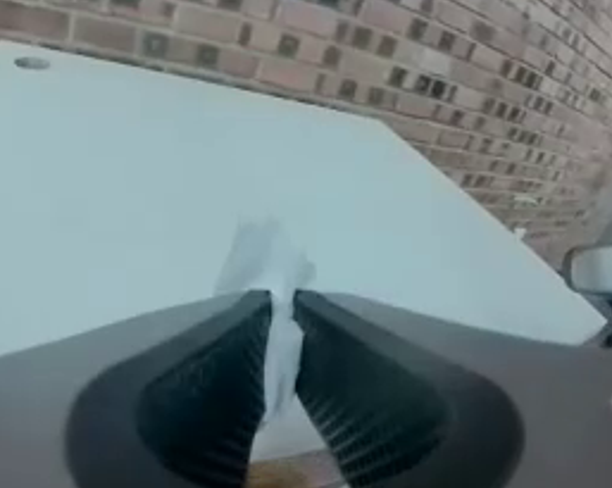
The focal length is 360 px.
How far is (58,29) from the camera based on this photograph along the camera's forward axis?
0.447 meters

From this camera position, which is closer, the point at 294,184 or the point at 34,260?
the point at 34,260

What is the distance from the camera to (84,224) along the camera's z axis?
0.869 feet

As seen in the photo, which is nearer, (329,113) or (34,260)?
(34,260)

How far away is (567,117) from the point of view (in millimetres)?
1124

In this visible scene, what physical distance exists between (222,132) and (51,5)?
1.248ft

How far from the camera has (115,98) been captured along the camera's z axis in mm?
428

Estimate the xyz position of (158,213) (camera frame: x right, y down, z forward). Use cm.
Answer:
(-13.2, -2.3, 31.1)

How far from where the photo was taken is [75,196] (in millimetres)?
280

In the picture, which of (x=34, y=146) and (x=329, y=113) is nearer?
(x=34, y=146)

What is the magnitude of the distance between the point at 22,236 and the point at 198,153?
227 mm

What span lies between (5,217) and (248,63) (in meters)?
0.518

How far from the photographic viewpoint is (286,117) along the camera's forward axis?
1.954ft

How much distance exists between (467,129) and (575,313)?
0.688 meters

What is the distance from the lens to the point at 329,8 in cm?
58.3

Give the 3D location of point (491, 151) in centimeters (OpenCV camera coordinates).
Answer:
(59.1, -26.1, 105.2)

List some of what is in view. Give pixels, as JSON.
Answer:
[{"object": "white tissue", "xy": [282, 317]}]

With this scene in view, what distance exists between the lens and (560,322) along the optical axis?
388 mm
